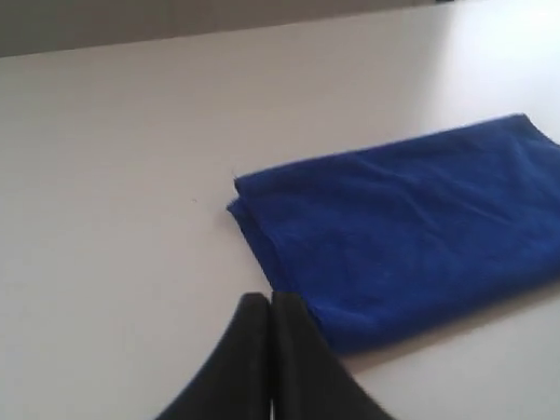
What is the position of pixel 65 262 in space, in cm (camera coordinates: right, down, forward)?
(-14.5, 3.6, 35.7)

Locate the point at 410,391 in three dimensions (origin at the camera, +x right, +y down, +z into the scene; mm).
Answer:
(69, 96, 291)

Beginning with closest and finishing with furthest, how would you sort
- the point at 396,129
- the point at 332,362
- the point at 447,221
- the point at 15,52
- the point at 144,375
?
the point at 332,362 → the point at 144,375 → the point at 447,221 → the point at 396,129 → the point at 15,52

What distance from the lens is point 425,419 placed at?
0.913 ft

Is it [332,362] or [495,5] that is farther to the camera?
[495,5]

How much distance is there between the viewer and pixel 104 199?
0.417 meters

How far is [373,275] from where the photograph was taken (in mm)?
355

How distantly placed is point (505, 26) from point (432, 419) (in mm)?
644

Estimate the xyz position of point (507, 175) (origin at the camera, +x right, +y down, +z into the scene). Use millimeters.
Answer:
(186, -29, 443)

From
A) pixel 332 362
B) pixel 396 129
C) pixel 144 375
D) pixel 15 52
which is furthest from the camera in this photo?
pixel 15 52

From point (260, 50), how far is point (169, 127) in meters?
0.227

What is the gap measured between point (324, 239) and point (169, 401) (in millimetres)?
153

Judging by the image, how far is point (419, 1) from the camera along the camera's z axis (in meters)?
0.954

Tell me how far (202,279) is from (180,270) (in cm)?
1.7

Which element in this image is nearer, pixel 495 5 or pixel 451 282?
pixel 451 282

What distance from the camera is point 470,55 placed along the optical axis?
0.664m

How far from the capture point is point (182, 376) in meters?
0.292

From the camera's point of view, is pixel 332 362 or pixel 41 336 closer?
pixel 332 362

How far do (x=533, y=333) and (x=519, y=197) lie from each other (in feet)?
0.426

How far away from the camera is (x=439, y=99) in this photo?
56.9 centimetres

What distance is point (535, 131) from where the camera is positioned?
0.498 m

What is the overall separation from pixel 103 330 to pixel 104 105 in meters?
0.306

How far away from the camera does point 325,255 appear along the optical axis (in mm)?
366
